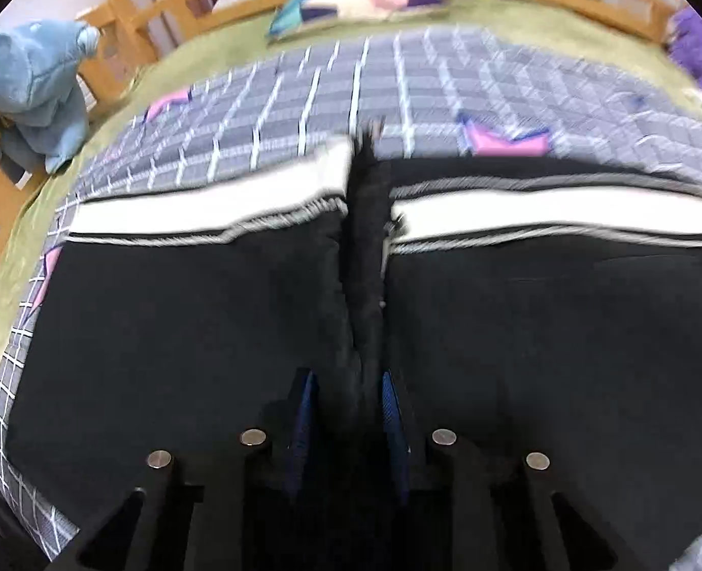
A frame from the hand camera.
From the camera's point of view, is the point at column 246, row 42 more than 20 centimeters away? yes
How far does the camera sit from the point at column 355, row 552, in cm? 8.1 centimeters
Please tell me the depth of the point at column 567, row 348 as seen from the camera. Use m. 0.110 meters
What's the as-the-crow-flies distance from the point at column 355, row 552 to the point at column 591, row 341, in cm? 13.0 centimeters
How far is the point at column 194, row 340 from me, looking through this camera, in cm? 14.3 centimeters
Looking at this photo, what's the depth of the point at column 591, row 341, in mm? 108 millimeters
